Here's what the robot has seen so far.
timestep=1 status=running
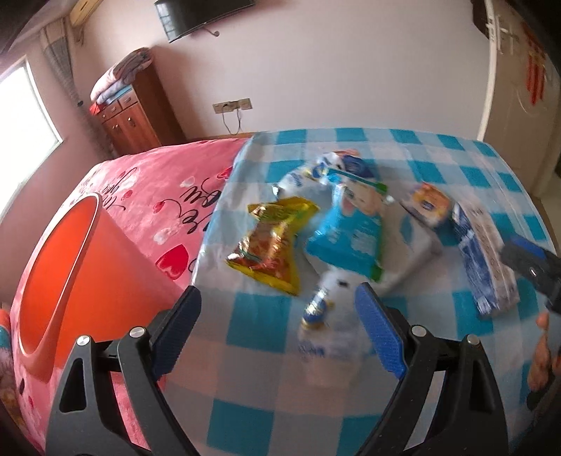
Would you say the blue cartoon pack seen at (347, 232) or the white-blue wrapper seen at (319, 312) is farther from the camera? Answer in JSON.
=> {"estimate": "blue cartoon pack"}
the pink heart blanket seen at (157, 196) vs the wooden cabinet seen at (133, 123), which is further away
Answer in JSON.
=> {"estimate": "wooden cabinet"}
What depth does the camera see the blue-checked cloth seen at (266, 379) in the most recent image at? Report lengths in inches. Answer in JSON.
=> {"estimate_in": 5.9}
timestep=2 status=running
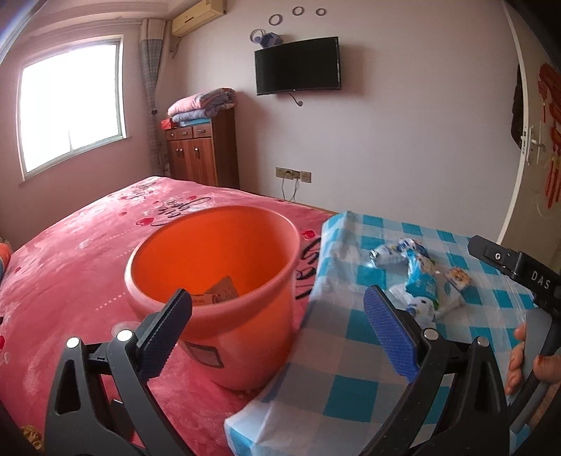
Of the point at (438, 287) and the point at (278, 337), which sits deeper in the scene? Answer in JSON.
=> {"estimate": "point at (438, 287)"}
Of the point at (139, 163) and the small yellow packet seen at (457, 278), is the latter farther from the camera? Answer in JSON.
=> {"estimate": false}
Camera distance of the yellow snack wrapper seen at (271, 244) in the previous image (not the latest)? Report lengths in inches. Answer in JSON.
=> {"estimate_in": 8.2}
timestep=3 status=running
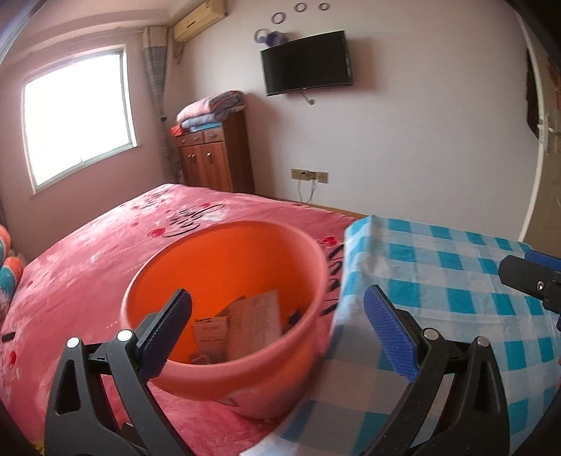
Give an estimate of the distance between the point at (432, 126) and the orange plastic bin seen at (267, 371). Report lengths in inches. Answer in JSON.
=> {"estimate_in": 60.3}
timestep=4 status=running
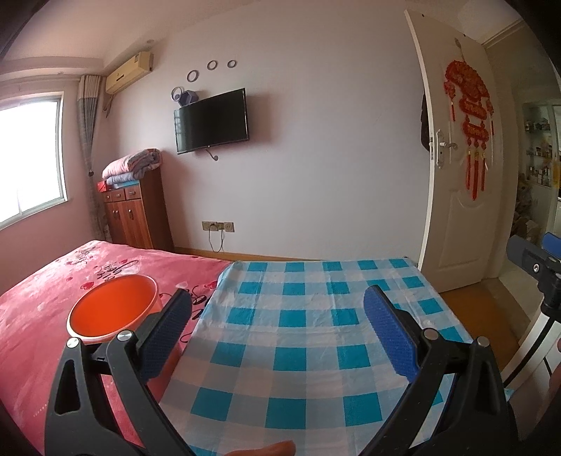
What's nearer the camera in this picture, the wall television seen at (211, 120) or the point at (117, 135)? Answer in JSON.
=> {"estimate": "wall television seen at (211, 120)"}
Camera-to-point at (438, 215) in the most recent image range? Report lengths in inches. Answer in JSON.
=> {"estimate_in": 39.0}
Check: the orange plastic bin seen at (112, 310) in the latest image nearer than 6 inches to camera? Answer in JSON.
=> {"estimate": false}
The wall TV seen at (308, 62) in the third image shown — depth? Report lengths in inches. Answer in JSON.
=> {"estimate_in": 46.3}
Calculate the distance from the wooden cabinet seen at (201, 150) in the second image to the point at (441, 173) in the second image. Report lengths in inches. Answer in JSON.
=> {"estimate_in": 81.1}
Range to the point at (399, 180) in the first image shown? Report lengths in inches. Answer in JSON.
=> {"estimate_in": 10.5}
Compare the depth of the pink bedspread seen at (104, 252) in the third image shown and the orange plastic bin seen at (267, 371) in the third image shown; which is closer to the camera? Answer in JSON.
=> {"estimate": "orange plastic bin"}
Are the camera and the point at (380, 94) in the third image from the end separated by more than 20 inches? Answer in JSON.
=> {"estimate": true}
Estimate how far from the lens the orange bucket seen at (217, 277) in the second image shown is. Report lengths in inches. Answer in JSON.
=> {"estimate_in": 14.2}
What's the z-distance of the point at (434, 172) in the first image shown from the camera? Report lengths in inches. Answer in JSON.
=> {"estimate_in": 10.4}
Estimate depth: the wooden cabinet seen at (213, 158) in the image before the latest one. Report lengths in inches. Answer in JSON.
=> {"estimate_in": 75.7}
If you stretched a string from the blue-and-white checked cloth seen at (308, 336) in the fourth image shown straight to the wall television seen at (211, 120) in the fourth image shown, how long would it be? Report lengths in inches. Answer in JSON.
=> {"estimate_in": 65.7}
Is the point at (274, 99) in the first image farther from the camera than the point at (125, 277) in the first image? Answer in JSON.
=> {"estimate": true}
